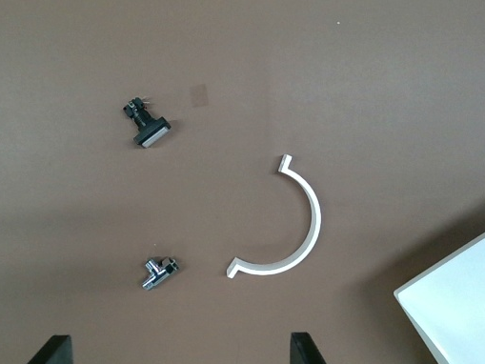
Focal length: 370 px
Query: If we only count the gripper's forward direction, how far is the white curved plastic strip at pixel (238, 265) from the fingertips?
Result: Approximately 36.4 centimetres.
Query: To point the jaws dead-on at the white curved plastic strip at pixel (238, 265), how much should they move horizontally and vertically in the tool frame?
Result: Right 5.5 centimetres; down 6.0 centimetres.
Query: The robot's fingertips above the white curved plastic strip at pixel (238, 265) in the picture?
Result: No.
